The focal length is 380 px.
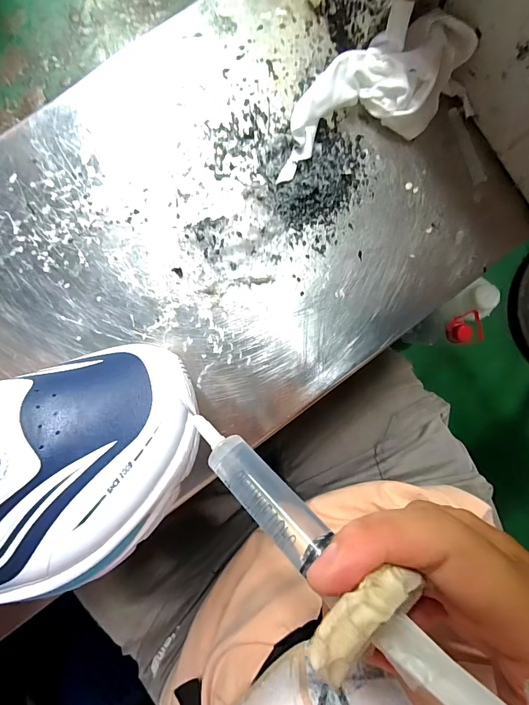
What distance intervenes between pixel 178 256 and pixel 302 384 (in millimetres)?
109

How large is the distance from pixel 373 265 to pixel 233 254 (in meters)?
0.088

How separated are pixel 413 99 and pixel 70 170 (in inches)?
7.88

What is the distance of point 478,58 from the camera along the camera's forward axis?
199 millimetres

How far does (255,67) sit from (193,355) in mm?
177

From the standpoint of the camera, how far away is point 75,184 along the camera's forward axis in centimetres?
21.8

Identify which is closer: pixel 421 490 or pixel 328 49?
pixel 328 49

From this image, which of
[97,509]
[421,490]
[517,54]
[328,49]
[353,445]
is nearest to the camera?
[97,509]

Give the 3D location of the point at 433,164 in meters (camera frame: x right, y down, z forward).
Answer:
(0.107, -0.119, 0.233)

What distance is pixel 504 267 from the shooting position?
0.916 meters

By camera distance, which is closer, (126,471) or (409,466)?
(126,471)

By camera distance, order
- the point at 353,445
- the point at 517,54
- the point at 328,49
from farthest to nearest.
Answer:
1. the point at 353,445
2. the point at 328,49
3. the point at 517,54

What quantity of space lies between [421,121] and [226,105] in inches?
4.64

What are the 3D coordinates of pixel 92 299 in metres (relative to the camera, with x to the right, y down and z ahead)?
(-0.102, -0.032, 0.224)

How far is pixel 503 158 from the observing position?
0.227m

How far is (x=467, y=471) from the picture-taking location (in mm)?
397

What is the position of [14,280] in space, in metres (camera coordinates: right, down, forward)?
(-0.146, -0.042, 0.220)

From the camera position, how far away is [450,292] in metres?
0.239

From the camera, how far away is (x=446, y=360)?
98.6 centimetres

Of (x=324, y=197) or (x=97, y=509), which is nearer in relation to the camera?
(x=97, y=509)

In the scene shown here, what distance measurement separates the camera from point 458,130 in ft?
0.749

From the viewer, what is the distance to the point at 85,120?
0.710ft

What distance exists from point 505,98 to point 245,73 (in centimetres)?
14.8
